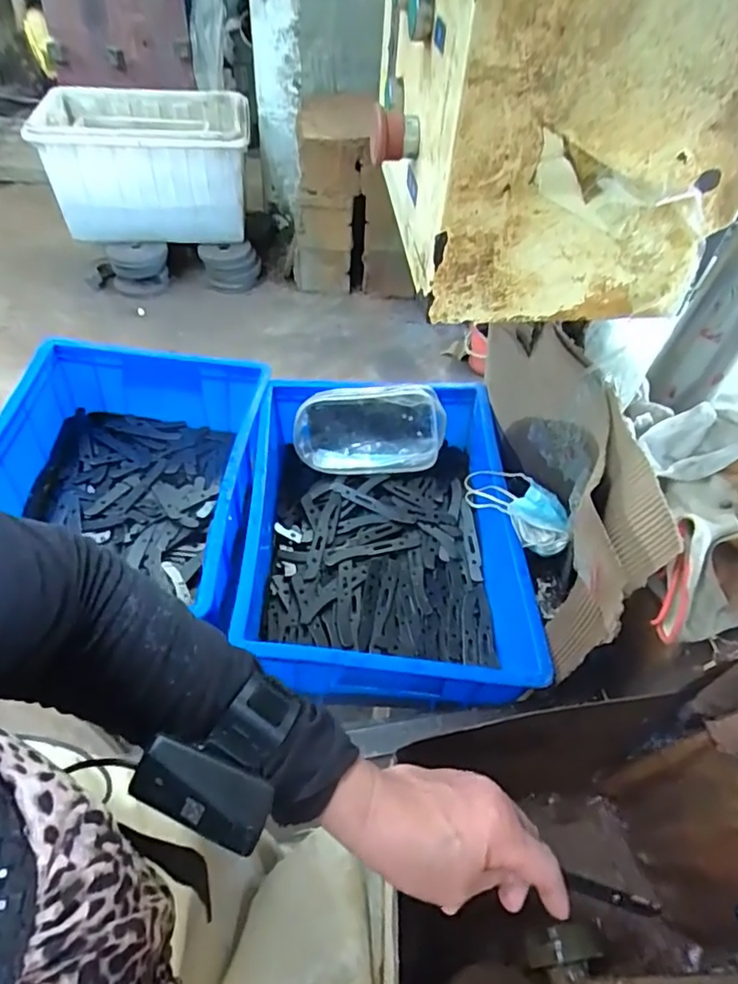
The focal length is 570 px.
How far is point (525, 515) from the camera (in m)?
0.615
